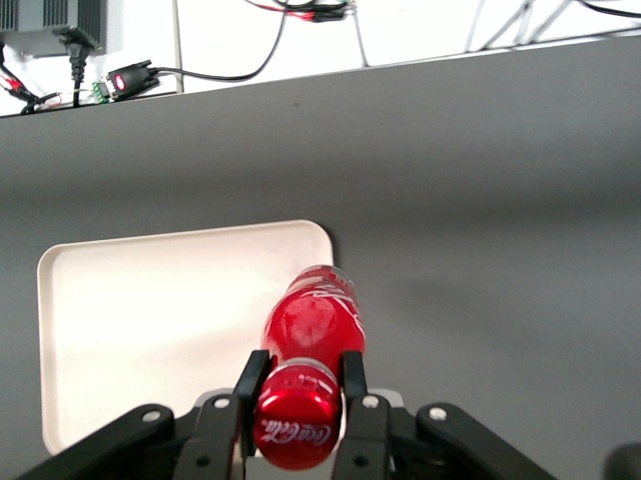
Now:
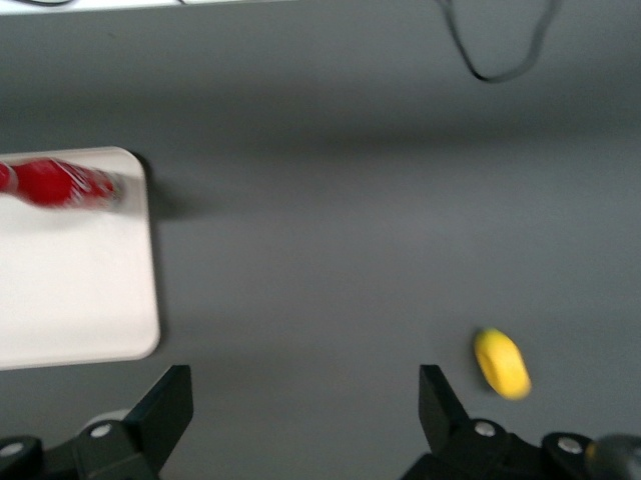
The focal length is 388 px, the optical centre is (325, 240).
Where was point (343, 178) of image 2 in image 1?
[558, 247]
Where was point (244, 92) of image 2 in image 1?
[439, 155]
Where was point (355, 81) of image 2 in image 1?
[566, 137]
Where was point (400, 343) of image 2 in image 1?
out of view
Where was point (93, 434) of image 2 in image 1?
on the gripper
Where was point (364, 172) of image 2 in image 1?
[583, 239]
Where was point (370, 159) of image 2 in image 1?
[589, 224]
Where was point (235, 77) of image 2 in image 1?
[429, 140]
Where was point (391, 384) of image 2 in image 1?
out of view
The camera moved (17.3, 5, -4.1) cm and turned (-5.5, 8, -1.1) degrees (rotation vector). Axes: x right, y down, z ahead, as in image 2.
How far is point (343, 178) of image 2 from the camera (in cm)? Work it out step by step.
Same point in image 1: (558, 247)
Lens distortion: small
Without the rotation = (558, 247) rotated by (5.5, -8, 1.1) degrees = (490, 214)
Disparity in x = 490 - 343 = 147 px
Pixels from centre = 490 - 325 = 165 px
Depth = (focal length × move right - pixels from centre × move ahead) / disparity = (388 × 17.3 - 165 × (-4.1)) / 147 = (6712.4 - (-676.5)) / 147 = 7388.9 / 147 = 50.3 cm
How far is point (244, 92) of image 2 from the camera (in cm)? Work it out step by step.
Same point in image 1: (439, 155)
Lens distortion: small
Without the rotation = (439, 155) rotated by (5.5, -8, 1.1) degrees = (386, 120)
Disparity in x = 386 - 244 = 142 px
Pixels from centre = 386 - 325 = 61 px
Depth = (focal length × move right - pixels from centre × move ahead) / disparity = (388 × 17.3 - 61 × (-4.1)) / 142 = (6712.4 - (-250.1)) / 142 = 6962.5 / 142 = 49.0 cm
